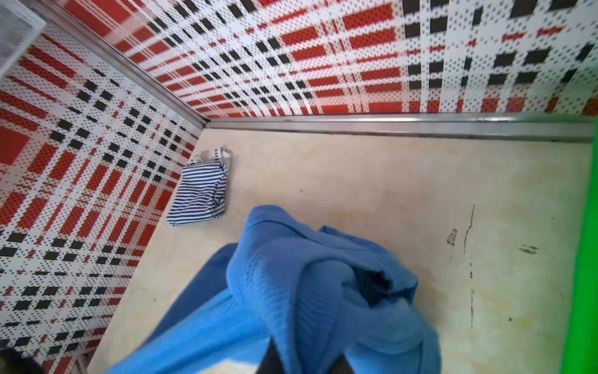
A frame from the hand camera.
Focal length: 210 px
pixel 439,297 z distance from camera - 27.5 centimetres
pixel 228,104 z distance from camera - 62.9 centimetres
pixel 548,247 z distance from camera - 24.6 centimetres
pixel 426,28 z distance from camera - 27.8 centimetres
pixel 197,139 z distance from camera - 79.2 centimetres
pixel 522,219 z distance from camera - 26.5 centimetres
